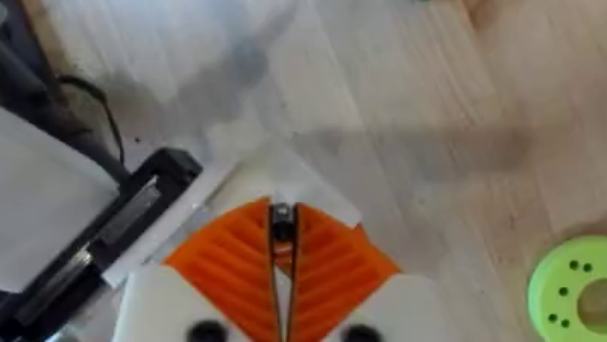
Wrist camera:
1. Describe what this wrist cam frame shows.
An orange ribbed two-finger gripper is over a light wooden surface, with black and white hardware on the left and part of a bright green piece with holes at the right edge.
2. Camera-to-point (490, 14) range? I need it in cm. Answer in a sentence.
The depth is 38.3 cm.
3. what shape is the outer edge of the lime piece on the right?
Round, cut off by the frame
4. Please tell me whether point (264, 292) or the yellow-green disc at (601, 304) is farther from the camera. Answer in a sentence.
The yellow-green disc at (601, 304) is more distant.
